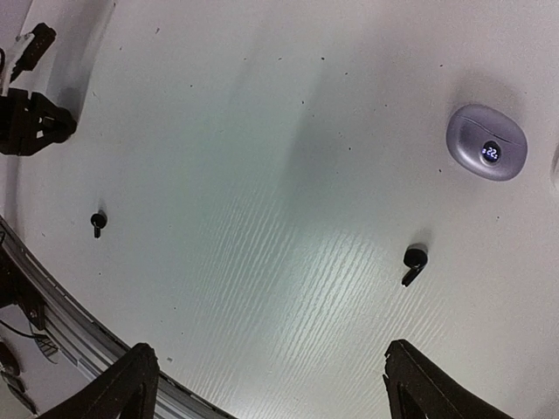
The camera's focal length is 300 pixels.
Pixel x=395, y=277 appears at a camera distance of 0.217 metres.
Between pixel x=483, y=125 and pixel x=380, y=25, the nearer to the camera turns out to be pixel x=483, y=125.
The depth at pixel x=369, y=33 is 0.198 metres.
